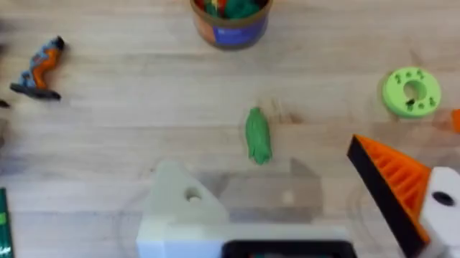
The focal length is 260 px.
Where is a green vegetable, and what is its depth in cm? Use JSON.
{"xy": [257, 132], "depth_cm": 40.2}
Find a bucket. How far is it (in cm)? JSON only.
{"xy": [228, 33], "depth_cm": 41.2}
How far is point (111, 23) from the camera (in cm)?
49.0
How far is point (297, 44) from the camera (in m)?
0.477
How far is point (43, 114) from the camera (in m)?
0.446
